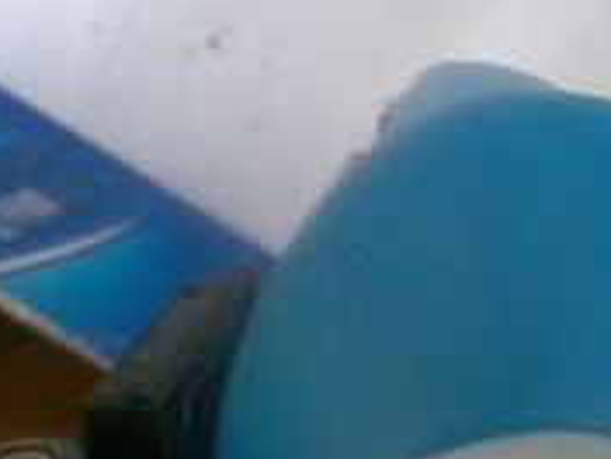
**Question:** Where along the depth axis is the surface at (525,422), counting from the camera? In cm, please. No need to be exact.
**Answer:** Depth: 7 centimeters.

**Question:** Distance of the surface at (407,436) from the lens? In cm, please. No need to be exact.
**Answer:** It's 7 centimeters away.

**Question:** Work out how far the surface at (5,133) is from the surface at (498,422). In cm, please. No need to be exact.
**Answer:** ~32 centimeters

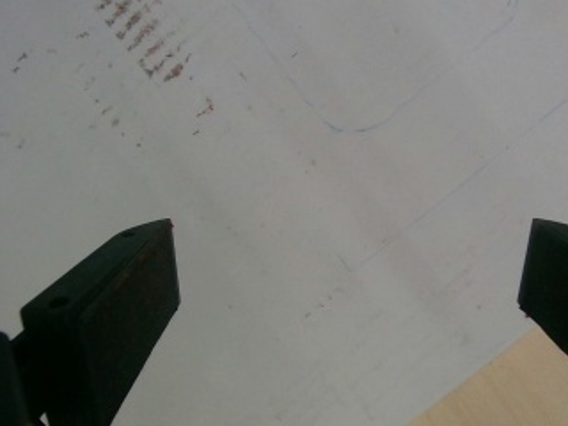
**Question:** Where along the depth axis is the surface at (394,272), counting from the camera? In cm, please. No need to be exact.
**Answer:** Depth: 28 centimeters.

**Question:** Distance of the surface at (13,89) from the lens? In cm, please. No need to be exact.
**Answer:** It's 28 centimeters away.

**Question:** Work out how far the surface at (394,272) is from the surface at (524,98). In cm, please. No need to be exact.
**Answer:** ~16 centimeters

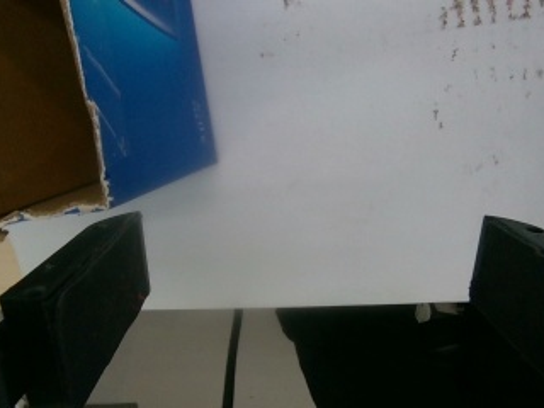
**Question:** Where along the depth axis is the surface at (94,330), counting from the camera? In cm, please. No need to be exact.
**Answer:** Depth: 7 centimeters.

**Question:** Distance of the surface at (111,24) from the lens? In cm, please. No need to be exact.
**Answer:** It's 17 centimeters away.

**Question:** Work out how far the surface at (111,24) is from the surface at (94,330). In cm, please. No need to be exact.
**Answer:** ~16 centimeters

